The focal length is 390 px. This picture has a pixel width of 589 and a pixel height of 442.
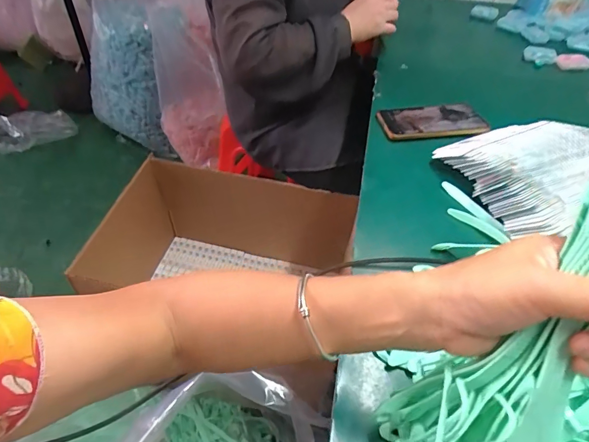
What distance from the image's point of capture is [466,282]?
0.757 ft

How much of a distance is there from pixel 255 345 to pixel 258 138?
668 millimetres

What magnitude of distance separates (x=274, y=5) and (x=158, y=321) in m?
0.559

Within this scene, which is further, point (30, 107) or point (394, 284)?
point (30, 107)

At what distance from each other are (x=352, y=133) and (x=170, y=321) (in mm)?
641

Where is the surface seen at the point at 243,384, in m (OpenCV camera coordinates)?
(-0.073, 0.234, 0.547)

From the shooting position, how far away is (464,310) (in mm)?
225

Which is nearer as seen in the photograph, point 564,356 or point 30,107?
point 564,356

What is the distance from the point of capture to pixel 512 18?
2.885 ft

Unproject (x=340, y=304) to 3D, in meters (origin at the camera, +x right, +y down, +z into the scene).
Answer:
(0.030, 0.055, 0.258)

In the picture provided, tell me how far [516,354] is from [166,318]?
22.8 cm

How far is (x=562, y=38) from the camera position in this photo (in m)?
0.875

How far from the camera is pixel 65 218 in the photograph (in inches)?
48.97

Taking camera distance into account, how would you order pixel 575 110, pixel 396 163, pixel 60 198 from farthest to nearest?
1. pixel 60 198
2. pixel 575 110
3. pixel 396 163

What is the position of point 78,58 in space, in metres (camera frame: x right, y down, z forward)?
(-1.358, -1.021, 2.312)

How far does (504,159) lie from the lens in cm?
50.9

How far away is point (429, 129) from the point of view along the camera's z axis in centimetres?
62.5

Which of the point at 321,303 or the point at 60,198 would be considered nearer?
the point at 321,303

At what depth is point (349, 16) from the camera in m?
0.728

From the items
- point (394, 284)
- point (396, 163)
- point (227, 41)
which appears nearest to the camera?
point (394, 284)

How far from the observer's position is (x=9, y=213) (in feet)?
4.971

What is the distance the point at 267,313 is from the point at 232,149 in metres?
0.836

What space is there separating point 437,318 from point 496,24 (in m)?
0.883
